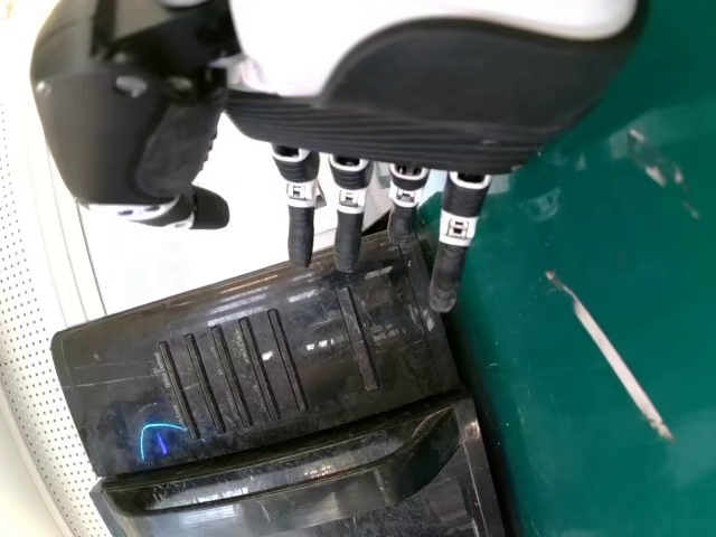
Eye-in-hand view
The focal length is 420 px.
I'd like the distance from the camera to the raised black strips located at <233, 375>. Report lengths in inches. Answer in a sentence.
It's roughly 8.0 inches from the lens.
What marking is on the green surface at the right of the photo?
It has a long, pale diagonal scrape mark.
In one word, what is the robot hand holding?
Nothing
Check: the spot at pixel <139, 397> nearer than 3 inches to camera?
No
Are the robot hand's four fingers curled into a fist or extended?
Extended
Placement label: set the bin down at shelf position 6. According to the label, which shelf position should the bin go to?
The bin should go to shelf position 6.
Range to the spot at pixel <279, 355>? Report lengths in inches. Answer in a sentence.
The depth is 8.2 inches.
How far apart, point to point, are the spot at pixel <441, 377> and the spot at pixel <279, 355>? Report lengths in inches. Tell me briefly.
~3.4 inches
